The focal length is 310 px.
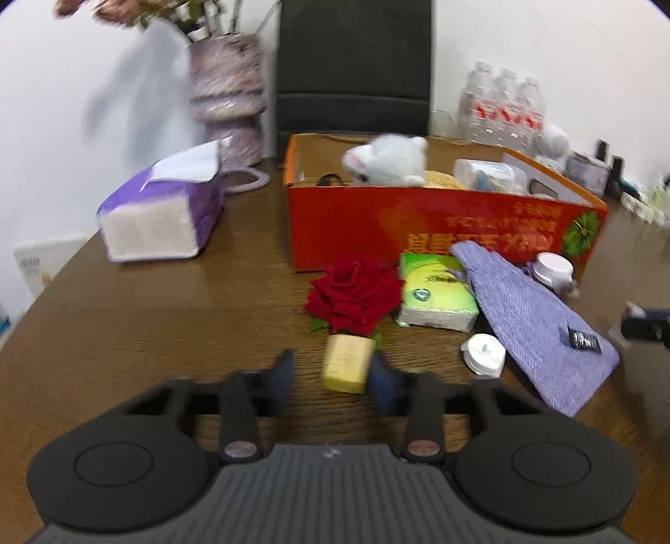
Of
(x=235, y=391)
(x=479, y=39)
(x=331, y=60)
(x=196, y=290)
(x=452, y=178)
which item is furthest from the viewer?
(x=479, y=39)

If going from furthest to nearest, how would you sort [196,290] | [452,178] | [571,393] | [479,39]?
[479,39]
[452,178]
[196,290]
[571,393]

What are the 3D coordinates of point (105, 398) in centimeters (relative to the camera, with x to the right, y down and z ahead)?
(-13.9, 7.1, 14.4)

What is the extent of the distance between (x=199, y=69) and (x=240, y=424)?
1.727 feet

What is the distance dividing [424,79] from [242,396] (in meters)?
0.521

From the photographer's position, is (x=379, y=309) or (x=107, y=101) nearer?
(x=379, y=309)

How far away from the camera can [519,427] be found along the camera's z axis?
6.0 centimetres

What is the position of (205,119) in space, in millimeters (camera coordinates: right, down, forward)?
(-209, -266, 434)

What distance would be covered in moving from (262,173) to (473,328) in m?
0.381

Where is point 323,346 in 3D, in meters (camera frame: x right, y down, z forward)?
(-0.006, 0.039, 0.187)

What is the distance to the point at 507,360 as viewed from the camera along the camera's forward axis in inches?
6.75

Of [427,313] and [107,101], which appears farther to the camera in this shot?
[107,101]

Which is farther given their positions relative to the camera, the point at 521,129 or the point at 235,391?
the point at 521,129

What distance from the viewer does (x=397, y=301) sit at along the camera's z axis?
0.190 m

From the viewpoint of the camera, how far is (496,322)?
0.582ft

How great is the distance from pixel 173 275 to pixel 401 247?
194 millimetres

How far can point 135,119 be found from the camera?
1.692 feet

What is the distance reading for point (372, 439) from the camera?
5.38 inches

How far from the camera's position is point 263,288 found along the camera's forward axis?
0.765 feet

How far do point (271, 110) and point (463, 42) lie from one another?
42.0 cm

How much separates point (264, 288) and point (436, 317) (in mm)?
126

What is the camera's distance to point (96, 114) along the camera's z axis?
487 millimetres

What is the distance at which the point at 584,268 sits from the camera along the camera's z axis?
0.262m
